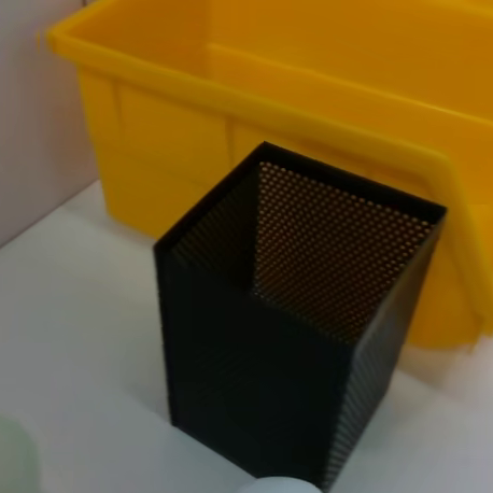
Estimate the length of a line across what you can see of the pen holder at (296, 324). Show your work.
True size ~ 13.3 cm
Edge pixels: (221, 455), (326, 165)
Size in the image = sqrt((326 - 221)**2 + (455 - 165)**2) = 308 px
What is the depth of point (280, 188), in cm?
27.0
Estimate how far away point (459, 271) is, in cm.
26.3
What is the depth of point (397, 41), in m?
0.355
